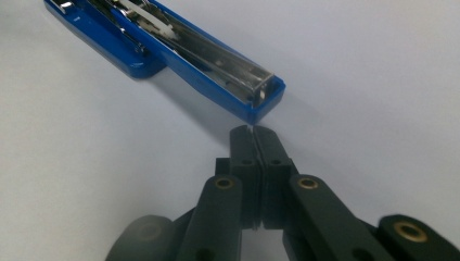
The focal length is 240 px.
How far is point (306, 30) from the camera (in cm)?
18.3
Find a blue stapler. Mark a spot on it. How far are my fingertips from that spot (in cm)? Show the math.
Where the fingertips would meet: pixel (248, 144), depth ~ 11.2 cm
Blue stapler: pixel (136, 32), depth ~ 13.6 cm
Forward = object depth - fingertip depth = 13.6 - 11.2 = 2.4 cm
Right of the fingertips ~ -6.3 cm
Down from the fingertips ~ -6.3 cm
Total distance = sqrt(forward**2 + right**2 + down**2) = sqrt(2.4**2 + (-6.3)**2 + (-6.3)**2) = 9.2 cm
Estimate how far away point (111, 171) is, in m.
0.122
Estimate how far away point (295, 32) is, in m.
0.182
